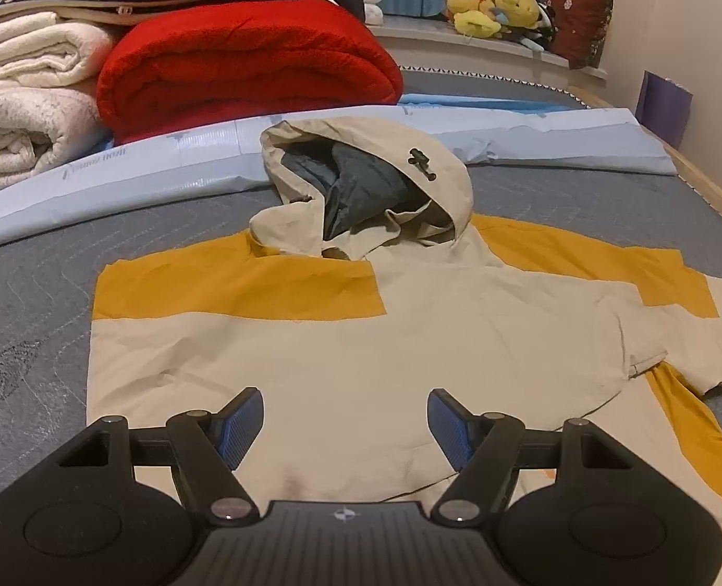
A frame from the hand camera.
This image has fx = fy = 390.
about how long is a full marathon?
about 42 km, or 26 miles
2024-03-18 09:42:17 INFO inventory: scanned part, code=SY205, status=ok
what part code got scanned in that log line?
the scanned part code was SY205.
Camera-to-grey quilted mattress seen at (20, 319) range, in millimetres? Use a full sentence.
Measured from the camera, the grey quilted mattress seen at (20, 319) is 324 mm away.
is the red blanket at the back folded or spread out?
it's folded up.
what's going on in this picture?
a black two-fingered gripper is held over a beige and mustard hooded jacket spread on a grey mattress, with folded bedding and some stuffed toys behind it.
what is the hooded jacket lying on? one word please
mattress
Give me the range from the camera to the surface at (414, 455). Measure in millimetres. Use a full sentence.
From the lens, the surface at (414, 455) is about 260 mm away.
